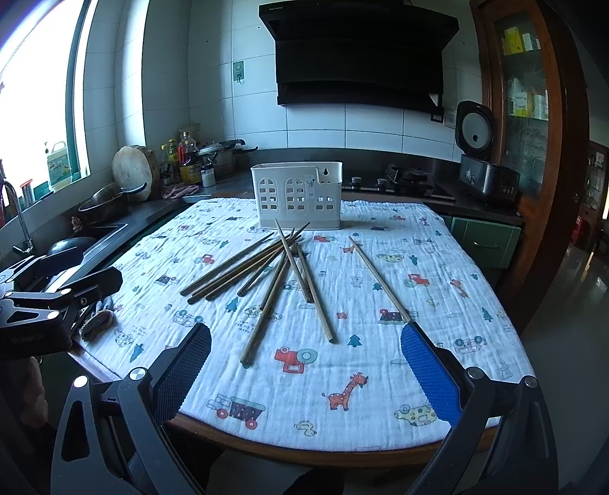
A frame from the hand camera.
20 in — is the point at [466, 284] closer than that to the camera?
Yes.
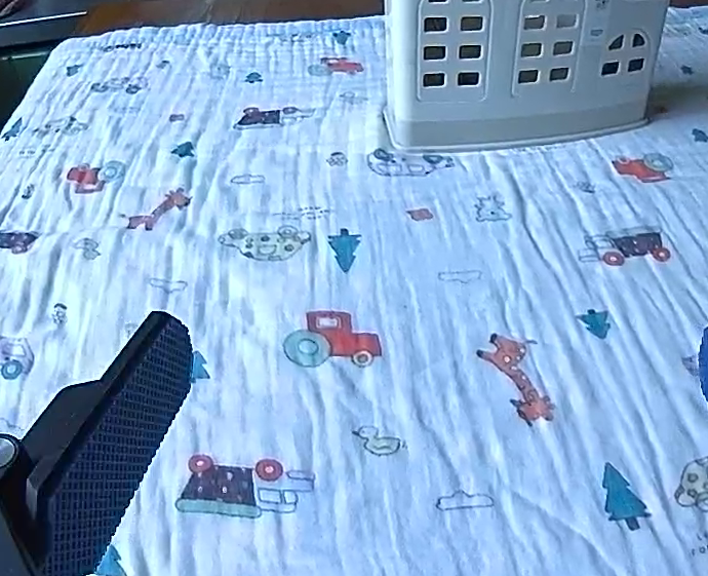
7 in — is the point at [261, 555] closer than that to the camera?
No.
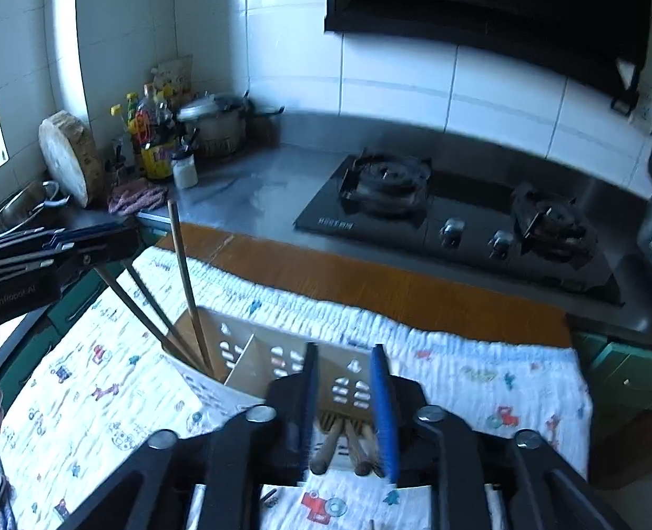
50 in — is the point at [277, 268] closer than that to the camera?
Yes.
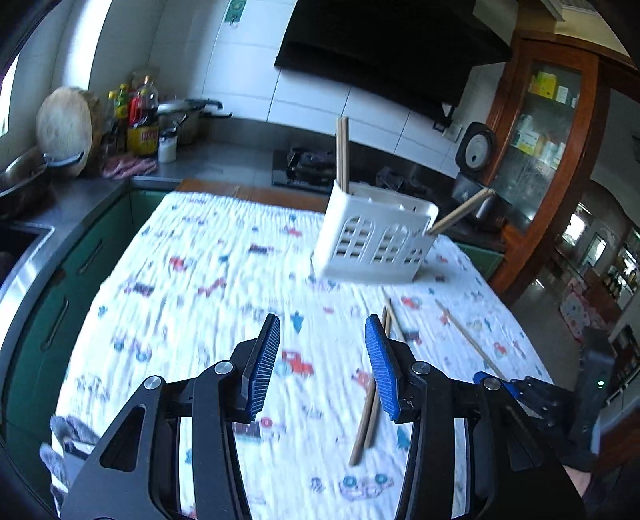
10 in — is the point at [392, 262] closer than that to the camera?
No.
